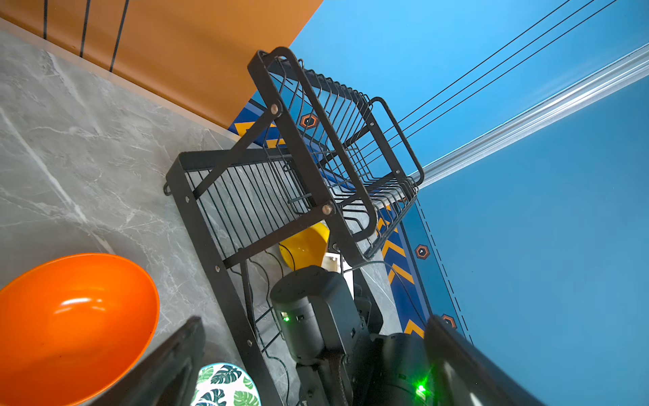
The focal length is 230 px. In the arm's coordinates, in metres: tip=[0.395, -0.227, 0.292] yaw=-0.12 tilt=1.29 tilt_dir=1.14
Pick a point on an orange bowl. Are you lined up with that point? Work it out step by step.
Orange bowl: at (70, 323)
Where the gripper would land if lowered straight down: (132, 370)
Error right in the picture ≈ -0.068 m
Error up in the picture ≈ 0.031 m
Picture right, in the arm's axes = (cos(yaw), sin(yaw)) = (cos(-0.12), sin(-0.12)) = (0.993, -0.120)
Picture up, in the arm's axes = (-sin(yaw), cos(yaw)) = (0.120, 0.993)
Move = error right · picture right + error up · picture up = -0.068 · (0.993, -0.120) + 0.031 · (0.120, 0.993) = (-0.064, 0.039) m
New position = tip + move = (0.395, -0.227) + (-0.064, 0.039) = (0.331, -0.188) m
Distance to move = √((-0.064)² + 0.039²) = 0.075 m
Lined up (within 0.02 m)? 0.075 ≥ 0.02, so no
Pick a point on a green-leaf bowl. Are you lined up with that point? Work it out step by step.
Green-leaf bowl: at (225, 387)
Where the gripper would land if lowered straight down: (132, 370)
Error right in the picture ≈ 0.095 m
Error up in the picture ≈ -0.012 m
Picture right, in the arm's axes = (cos(yaw), sin(yaw)) = (cos(-0.12), sin(-0.12)) = (0.993, -0.120)
Picture up, in the arm's axes = (-sin(yaw), cos(yaw)) = (0.120, 0.993)
Move = error right · picture right + error up · picture up = 0.095 · (0.993, -0.120) + (-0.012) · (0.120, 0.993) = (0.093, -0.023) m
New position = tip + move = (0.395, -0.227) + (0.093, -0.023) = (0.488, -0.250) m
Distance to move = √(0.093² + (-0.023)²) = 0.096 m
Lined up (within 0.02 m)? 0.096 ≥ 0.02, so no
